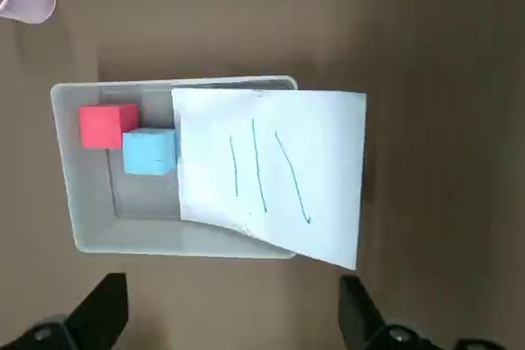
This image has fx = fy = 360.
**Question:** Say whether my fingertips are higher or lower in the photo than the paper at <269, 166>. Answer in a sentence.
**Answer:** The fingertips are lower in the photo.

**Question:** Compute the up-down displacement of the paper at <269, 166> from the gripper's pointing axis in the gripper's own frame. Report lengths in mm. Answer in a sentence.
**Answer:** In the eye-in-hand camera, the up/down gap between the gripper's aim and the paper is 4 millimetres up.

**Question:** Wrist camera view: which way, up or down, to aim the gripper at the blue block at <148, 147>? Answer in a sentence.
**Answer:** The gripper, to aim squarely at the blue block at <148, 147>, must move in the image up.

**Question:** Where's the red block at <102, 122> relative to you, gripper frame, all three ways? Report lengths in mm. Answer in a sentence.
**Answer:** To bring the fingertips to the red block at <102, 122>, the gripper must move 214 millimetres left, 62 millimetres up and 363 millimetres forward.

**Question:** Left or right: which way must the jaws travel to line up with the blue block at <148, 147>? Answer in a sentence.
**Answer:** Measured against the claw, the blue block at <148, 147> lies left.

